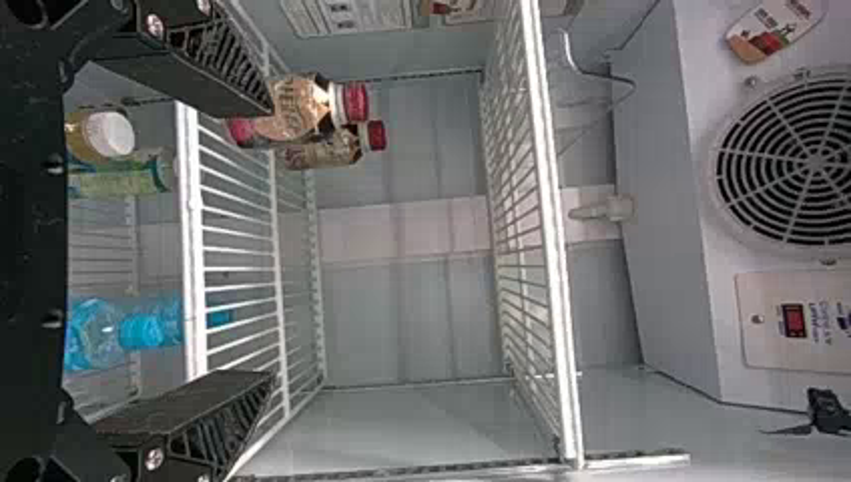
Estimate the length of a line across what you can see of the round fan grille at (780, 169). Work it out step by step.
Physical size ≈ 15.1 cm
Edge pixels: (780, 87), (780, 242)
Size in the image = 242 − 87 = 155 px
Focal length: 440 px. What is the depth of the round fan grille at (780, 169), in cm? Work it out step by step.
Depth = focal length × physical size / size in the image = 440 × 15.1 / 155 = 42.9 cm
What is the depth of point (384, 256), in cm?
67.0
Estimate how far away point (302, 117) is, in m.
0.39
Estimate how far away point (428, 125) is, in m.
0.70
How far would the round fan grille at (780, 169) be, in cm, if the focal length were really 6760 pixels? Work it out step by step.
Depth = focal length × physical size / size in the image = 6760 × 15.1 / 155 = 658.6 cm
